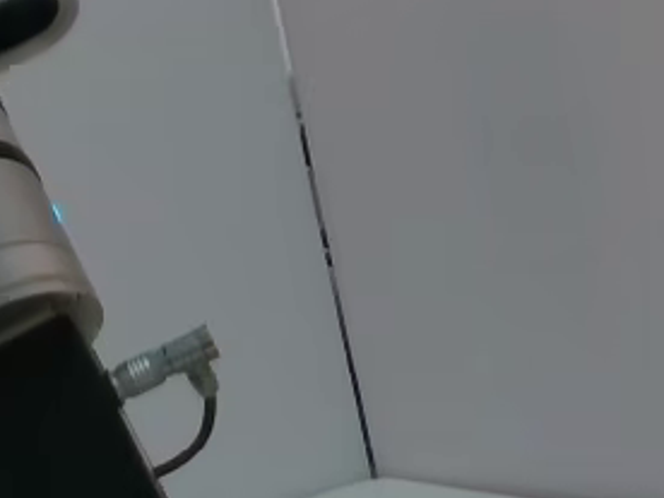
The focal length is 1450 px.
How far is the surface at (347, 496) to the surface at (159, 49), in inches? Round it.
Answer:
13 in
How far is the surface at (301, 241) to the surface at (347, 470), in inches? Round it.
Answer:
6 in
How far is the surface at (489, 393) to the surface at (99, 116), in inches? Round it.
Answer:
12 in
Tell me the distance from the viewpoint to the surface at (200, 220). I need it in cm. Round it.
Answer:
98 cm
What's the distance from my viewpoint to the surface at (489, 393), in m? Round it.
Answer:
0.91 m
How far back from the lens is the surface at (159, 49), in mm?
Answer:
966 mm
